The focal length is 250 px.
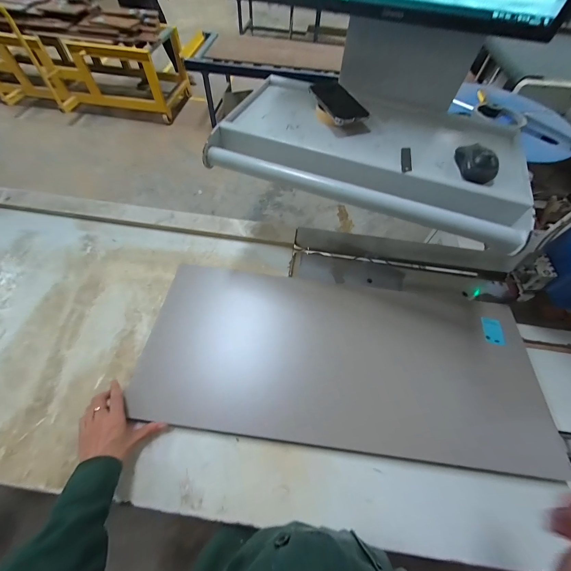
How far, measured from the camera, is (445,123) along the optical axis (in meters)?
0.577

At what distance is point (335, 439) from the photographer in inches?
21.29

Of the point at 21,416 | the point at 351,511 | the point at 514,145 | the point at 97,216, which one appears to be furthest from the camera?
the point at 97,216

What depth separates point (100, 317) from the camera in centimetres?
56.6

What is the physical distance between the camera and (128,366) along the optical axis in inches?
20.10

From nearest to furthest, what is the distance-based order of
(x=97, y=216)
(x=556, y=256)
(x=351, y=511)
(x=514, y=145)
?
(x=351, y=511), (x=514, y=145), (x=556, y=256), (x=97, y=216)

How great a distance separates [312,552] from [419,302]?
1.711 ft

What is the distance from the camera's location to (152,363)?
51.7 centimetres

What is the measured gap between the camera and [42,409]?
18.49 inches

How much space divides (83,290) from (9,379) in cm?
20.8

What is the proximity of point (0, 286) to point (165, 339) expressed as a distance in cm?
42.7

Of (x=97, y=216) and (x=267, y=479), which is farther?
(x=97, y=216)

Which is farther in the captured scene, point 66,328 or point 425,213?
point 66,328

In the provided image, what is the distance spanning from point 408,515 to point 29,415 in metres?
0.678

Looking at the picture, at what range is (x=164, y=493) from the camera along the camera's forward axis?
0.416 m

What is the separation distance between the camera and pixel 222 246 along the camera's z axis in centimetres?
68.8

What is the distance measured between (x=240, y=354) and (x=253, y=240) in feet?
0.983

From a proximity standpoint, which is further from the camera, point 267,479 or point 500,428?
point 500,428

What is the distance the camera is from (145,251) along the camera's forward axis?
0.659 m

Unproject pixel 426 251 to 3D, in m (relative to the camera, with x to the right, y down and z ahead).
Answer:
(0.522, -0.126, 0.947)

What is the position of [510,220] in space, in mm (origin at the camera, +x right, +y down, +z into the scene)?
(364, -105, 412)

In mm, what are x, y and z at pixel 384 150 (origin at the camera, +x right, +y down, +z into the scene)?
(187, -254, 480)

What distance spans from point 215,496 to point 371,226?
2058mm
